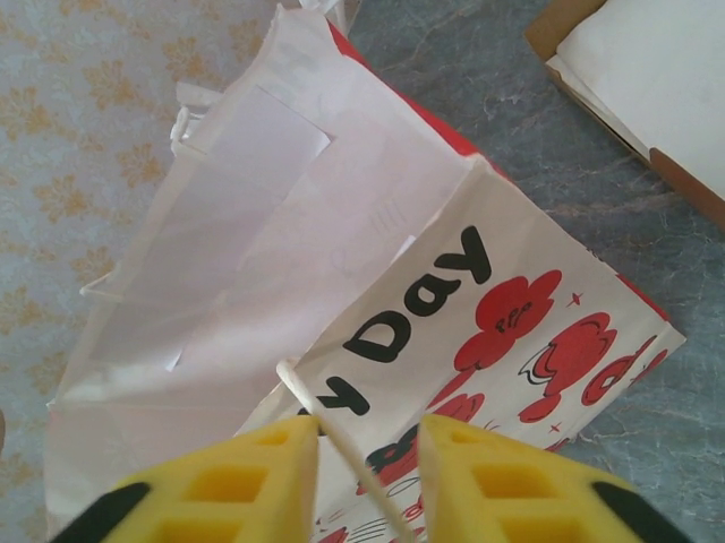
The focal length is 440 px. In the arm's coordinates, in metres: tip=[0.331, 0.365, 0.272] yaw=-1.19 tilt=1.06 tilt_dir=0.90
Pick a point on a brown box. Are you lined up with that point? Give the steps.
Brown box: pixel (634, 79)
Going straight down, the gripper lands at: (641, 446)
Error right in the picture ≈ 0.054 m
Error up in the picture ≈ 0.236 m
Picture right, in the arm's axes = (cos(yaw), sin(yaw)) = (cos(-1.19), sin(-1.19)) = (0.372, -0.928)
Picture up, in the arm's axes = (-sin(yaw), cos(yaw)) = (0.928, 0.372)
Move = error right × picture right + error up × picture up = 0.054 × (0.372, -0.928) + 0.236 × (0.928, 0.372) = (0.239, 0.038) m
New position = tip + move = (0.331, 0.365) + (0.239, 0.038) = (0.570, 0.403) m
Length of the move = √(0.239² + 0.038²) = 0.242 m
Lined up (within 0.02 m)? 0.242 ≥ 0.02, so no
